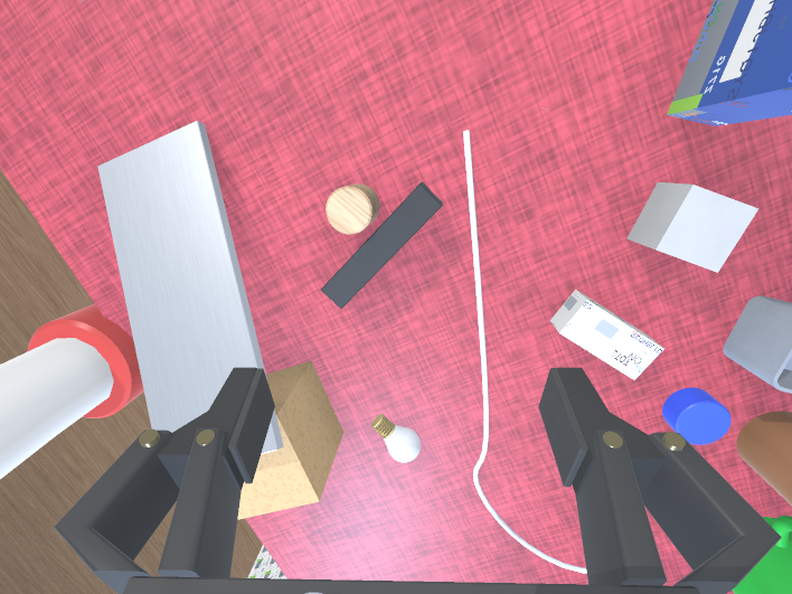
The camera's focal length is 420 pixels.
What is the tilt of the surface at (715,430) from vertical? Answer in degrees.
90
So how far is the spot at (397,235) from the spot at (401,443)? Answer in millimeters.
162
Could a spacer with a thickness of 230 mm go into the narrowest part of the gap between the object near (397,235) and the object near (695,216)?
no
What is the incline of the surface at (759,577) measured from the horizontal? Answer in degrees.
90
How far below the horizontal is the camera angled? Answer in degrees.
72
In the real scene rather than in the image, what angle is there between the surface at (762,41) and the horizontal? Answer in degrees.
90
